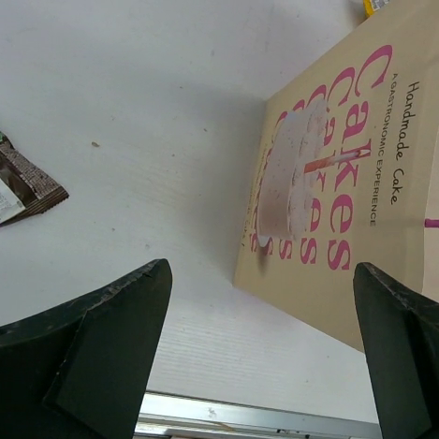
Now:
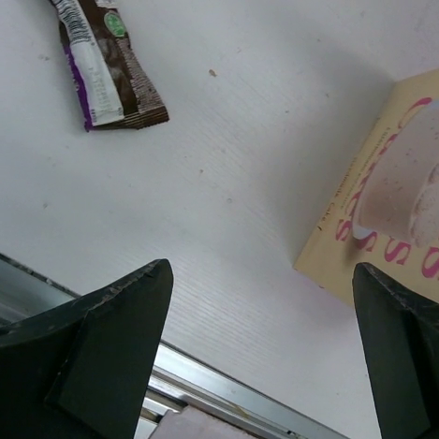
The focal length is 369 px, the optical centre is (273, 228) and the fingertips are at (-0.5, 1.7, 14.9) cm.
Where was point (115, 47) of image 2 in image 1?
out of view
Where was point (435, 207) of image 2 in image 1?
[299, 205]
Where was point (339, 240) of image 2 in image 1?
[253, 251]
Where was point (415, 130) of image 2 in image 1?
[280, 142]
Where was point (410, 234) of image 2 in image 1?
[289, 232]
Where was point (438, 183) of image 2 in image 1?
[297, 185]
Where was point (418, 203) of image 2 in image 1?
[289, 205]
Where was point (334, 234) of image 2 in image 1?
[250, 247]
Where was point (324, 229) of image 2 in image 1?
[245, 245]
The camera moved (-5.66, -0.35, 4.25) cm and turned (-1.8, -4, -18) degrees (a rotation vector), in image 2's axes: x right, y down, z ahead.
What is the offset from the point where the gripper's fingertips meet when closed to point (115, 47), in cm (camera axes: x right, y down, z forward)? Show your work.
In image 1: out of view, so can't triangulate
Estimated depth ~ 25.1 cm
Right of the camera ~ -10.9 cm
Down from the camera ~ -12.5 cm
From the fingertips = (right, down, depth) - fingertips = (-10.9, -12.5, 25.1) - (-0.5, 1.7, 14.9) = (-10.4, -14.2, 10.2) cm
Between the fingers? no
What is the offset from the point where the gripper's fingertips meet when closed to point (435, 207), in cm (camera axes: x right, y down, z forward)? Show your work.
In image 1: (299, 205)
Lens distortion: small
Without the rotation = (299, 205) rotated by (1.8, 4, 18) degrees = (332, 207)
Shift in x = 332 - 435 = -103 px
Pixels from centre = 332 - 273 = 59 px
Depth = (focal length * move right - pixels from centre * move ahead) / shift = (369 * (-5.66) - 59 * 4.25) / (-103) = (-2088.54 - 250.75) / (-103) = -2339.29 / (-103) = 22.7 cm
Right of the camera = (x - centre x) * depth / focal length = (435 - 273) * 22.7 / 369 = 10.0 cm
Down from the camera = (y - centre y) * depth / focal length = (207 - 228) * 22.7 / 369 = -1.3 cm
From the fingertips = (right, down, depth) - fingertips = (10.0, -1.3, 22.7) - (-0.5, 1.7, 14.9) = (10.5, -3.0, 7.8) cm
Between the fingers? no
